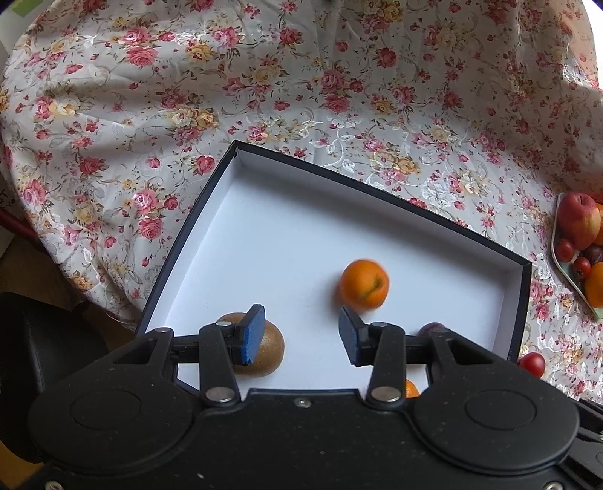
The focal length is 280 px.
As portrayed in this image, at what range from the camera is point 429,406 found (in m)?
0.05

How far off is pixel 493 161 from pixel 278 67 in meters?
0.31

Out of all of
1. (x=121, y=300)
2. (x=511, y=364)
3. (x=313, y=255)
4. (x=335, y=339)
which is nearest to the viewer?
(x=511, y=364)

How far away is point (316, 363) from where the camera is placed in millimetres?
222

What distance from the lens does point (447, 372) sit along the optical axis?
0.210 ft

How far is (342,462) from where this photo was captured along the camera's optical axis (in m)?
0.04

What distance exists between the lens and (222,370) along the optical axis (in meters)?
0.07

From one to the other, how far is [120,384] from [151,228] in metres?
0.23

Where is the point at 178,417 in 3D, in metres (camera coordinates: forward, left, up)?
(0.049, 0.028, -0.038)

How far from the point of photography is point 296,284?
0.24m

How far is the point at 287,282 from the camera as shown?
0.24 meters

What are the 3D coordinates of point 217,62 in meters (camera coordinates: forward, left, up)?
(0.226, 0.086, 0.181)

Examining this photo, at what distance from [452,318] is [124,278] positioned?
33.0 centimetres

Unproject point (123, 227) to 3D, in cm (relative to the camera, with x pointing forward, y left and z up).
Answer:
(25.8, 19.5, 1.9)

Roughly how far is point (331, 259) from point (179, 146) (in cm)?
20.5

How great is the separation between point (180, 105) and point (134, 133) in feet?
0.20

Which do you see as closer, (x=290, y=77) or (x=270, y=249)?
(x=270, y=249)

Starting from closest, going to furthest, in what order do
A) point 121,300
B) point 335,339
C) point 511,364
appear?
point 511,364 → point 335,339 → point 121,300

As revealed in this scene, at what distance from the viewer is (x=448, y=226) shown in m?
0.23

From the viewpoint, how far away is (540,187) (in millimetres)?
308

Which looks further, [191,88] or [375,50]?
[375,50]

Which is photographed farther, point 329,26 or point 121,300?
point 121,300

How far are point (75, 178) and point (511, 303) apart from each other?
0.47 meters
